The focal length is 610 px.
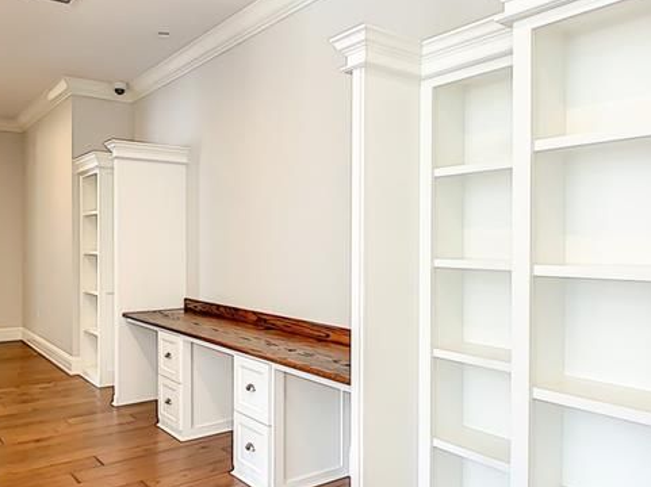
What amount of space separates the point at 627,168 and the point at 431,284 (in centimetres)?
79

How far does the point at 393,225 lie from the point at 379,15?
1.25 metres

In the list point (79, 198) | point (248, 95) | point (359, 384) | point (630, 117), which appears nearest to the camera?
point (630, 117)

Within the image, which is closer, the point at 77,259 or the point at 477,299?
the point at 477,299

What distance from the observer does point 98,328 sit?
198 inches

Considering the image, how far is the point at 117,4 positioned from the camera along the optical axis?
3.89 metres

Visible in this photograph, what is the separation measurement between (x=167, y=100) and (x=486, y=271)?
3672mm

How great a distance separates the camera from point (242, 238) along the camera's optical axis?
410 cm

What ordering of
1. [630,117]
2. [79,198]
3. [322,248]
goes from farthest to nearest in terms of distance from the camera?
[79,198] → [322,248] → [630,117]

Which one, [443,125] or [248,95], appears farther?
[248,95]

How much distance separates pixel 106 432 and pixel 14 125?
5044 millimetres

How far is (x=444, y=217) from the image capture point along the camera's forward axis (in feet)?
7.95

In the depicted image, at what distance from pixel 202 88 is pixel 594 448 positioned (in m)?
3.68

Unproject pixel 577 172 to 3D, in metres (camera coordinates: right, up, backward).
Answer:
(0.79, 0.22, -2.00)

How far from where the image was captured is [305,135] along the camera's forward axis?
3512mm

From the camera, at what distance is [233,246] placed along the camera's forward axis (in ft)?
13.8

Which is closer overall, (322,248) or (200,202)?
(322,248)

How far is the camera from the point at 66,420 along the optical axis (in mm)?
4064

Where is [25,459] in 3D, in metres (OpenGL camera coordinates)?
(-1.69, -1.21, -3.30)

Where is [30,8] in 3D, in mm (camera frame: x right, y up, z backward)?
(-1919, 1523, -3926)

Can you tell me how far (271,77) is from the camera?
3819 mm

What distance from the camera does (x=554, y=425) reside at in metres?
1.94

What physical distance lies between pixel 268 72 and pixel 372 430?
7.94 feet
